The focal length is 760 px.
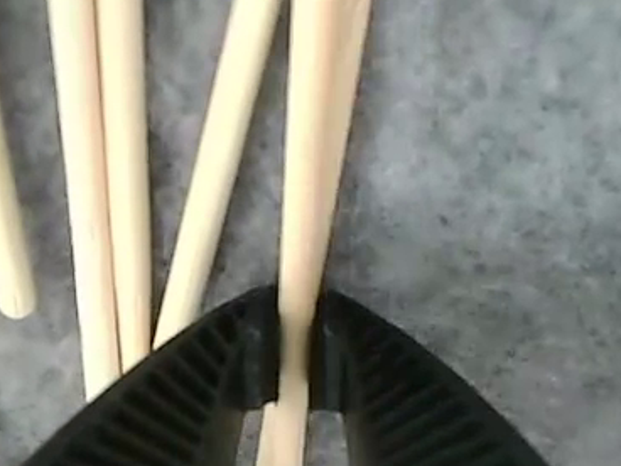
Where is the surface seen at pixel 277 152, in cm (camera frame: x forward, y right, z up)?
(11.1, -0.5, 1.2)

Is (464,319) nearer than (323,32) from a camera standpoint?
No

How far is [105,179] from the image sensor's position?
0.363 feet

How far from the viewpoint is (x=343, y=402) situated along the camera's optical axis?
11.1 centimetres

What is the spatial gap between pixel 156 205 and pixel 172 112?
0.050ft

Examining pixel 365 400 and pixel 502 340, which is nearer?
pixel 365 400

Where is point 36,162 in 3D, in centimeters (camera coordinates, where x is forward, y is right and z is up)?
(11.5, -4.0, 1.0)

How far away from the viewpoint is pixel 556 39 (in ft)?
0.332

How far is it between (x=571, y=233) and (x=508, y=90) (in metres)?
0.025

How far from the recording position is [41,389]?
135mm

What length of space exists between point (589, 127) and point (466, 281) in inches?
1.19

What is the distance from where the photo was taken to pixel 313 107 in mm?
103

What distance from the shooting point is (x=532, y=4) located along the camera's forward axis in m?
0.099

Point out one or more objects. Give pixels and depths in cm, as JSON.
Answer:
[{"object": "wooden chopstick", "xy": [314, 39], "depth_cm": 9.8}]

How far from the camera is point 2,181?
113mm

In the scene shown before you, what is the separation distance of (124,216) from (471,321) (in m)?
0.056

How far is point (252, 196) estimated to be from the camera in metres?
0.115
